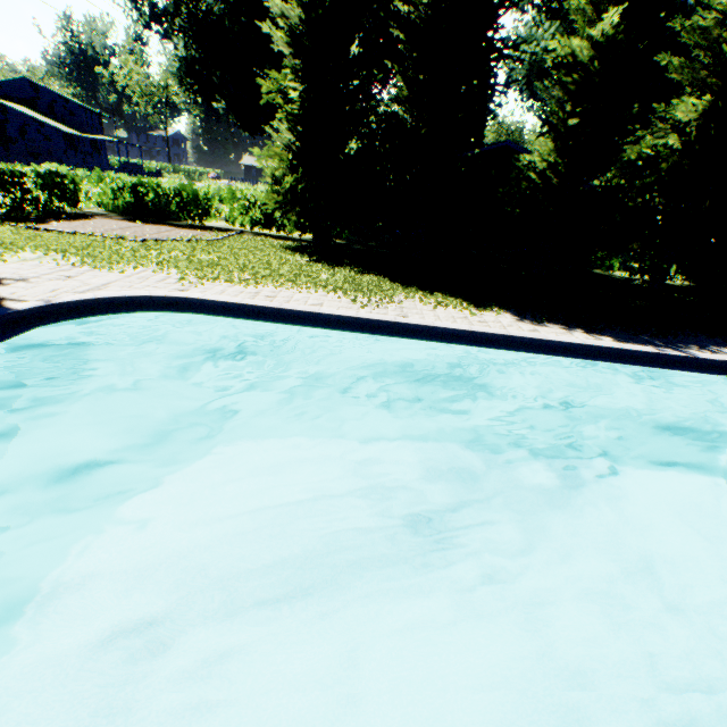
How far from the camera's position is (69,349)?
7.05m

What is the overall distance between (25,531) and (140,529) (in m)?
1.76

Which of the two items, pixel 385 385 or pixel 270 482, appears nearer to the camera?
pixel 270 482

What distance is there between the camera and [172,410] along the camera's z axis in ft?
29.1

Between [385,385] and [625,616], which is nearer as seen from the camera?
[625,616]

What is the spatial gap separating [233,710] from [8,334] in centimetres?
657

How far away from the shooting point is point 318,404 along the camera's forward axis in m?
8.84

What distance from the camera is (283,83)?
12328 millimetres

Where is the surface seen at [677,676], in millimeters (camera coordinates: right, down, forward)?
(3895, 3881, 4508)

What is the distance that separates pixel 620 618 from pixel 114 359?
9986 millimetres

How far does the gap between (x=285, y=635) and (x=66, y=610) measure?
115 inches

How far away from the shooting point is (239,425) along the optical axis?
8.63 metres

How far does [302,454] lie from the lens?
308 inches

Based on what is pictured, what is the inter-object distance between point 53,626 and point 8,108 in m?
58.7

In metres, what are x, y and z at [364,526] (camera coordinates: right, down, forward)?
(0.01, 2.80, 6.25)

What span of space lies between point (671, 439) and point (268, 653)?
9.99 m

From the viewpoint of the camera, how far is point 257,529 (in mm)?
6066

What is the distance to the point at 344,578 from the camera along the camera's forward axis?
17.7ft

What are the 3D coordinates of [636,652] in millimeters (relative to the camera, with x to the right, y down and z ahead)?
(3549, 3756, 4723)

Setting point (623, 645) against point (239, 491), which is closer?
point (623, 645)

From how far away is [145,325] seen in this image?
7797 millimetres

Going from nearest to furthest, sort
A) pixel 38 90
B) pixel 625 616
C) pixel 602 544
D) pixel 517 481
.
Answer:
pixel 625 616
pixel 602 544
pixel 517 481
pixel 38 90

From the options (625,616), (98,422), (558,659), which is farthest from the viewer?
(98,422)
